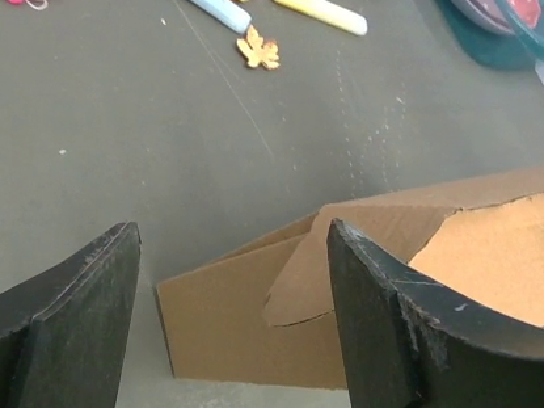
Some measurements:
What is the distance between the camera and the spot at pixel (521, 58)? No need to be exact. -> 28 inches
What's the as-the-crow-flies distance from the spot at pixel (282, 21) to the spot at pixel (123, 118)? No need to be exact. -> 9 inches
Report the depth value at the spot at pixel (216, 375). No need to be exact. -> 11 inches
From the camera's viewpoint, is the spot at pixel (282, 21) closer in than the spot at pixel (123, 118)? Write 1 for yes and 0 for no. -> 0
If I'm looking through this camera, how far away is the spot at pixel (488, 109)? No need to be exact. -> 26 inches
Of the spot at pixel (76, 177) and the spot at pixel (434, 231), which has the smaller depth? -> The spot at pixel (434, 231)
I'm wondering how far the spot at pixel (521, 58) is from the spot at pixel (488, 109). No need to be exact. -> 5 inches
